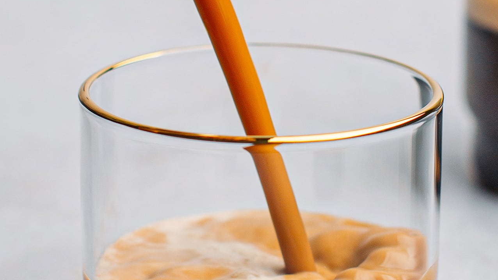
[INFO] the gold rim of glass at column 271, row 140 depth value: 30 centimeters.
[INFO] line length the gold rim of glass at column 271, row 140 to the spot at pixel column 331, row 90: 8 centimeters.
[INFO] distance camera to the spot at pixel column 306, row 146: 31 centimeters.
[INFO] the spot at pixel column 114, row 271 distance from viewpoint: 34 centimeters.
[INFO] the spot at pixel column 96, row 248 distance from lens: 34 centimeters.
[INFO] the spot at pixel column 331, row 90 camera depth: 38 centimeters.
[INFO] direct distance the spot at pixel column 114, row 271–the spot at pixel column 306, row 146: 6 centimeters.
